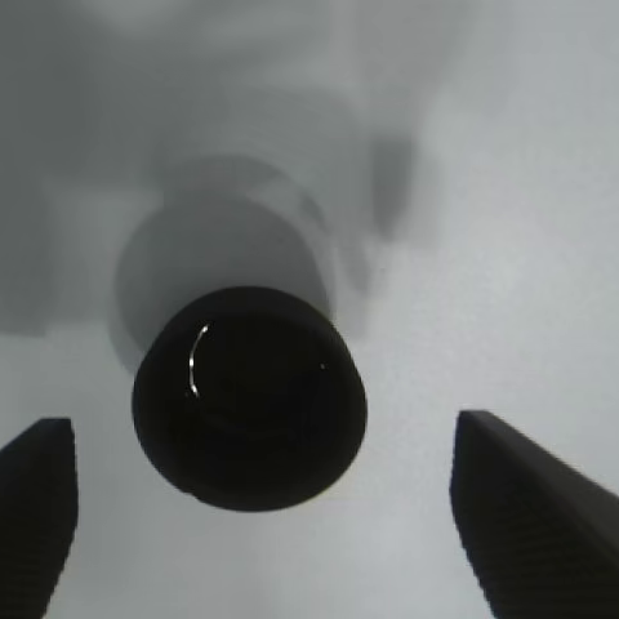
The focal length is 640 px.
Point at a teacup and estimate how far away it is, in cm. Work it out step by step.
Pixel: (249, 393)
Edges: (145, 453), (348, 352)
Apparent size = sqrt((348 - 145)**2 + (453 - 352)**2) = 227 px
Actual size ~ 5.6 cm
Distance = focal length * actual size / apparent size = 640 * 5.6 / 227 = 15.8 cm
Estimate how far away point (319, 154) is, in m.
0.155
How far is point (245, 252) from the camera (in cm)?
16.7
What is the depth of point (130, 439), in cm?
18.6
